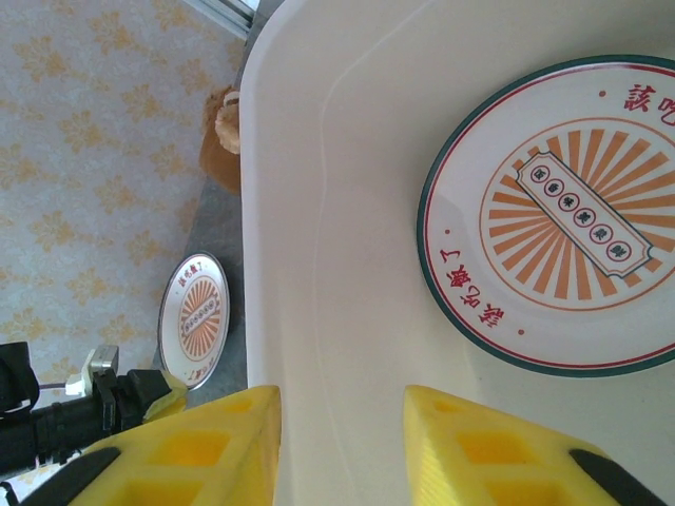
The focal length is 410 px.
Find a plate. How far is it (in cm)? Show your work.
Position in the image: (546, 213)
Edges: (546, 69), (546, 372)
Size in pixels = 372 − 69 = 303 px
Physical size ≈ 17.5 cm
Depth = focal length × physical size / size in pixels = 410 × 17.5 / 303 = 23.7 cm
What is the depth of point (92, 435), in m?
0.414
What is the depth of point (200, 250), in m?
0.587
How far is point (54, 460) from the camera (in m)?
0.399
